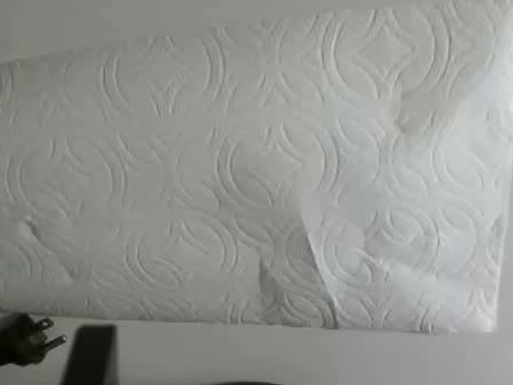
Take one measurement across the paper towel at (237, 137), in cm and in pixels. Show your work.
Physical size ≈ 16.7 cm
Endpoints: (237, 25), (237, 321)
Apparent size = 321 - 25 = 296 px
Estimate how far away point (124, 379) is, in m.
0.521
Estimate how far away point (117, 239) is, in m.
0.449
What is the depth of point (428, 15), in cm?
39.1
